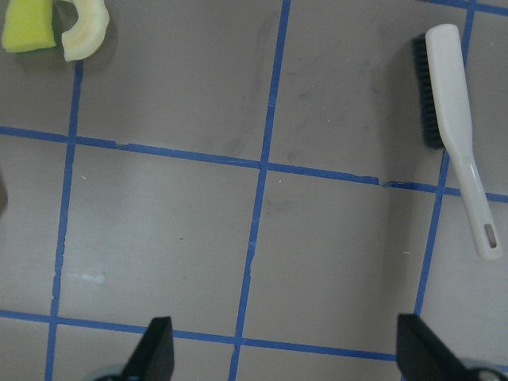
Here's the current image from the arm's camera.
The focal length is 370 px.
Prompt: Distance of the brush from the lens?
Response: 42.9 cm

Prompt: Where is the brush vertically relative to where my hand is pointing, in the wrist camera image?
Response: 11.2 cm up

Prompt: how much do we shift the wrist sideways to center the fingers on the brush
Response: 21.1 cm right

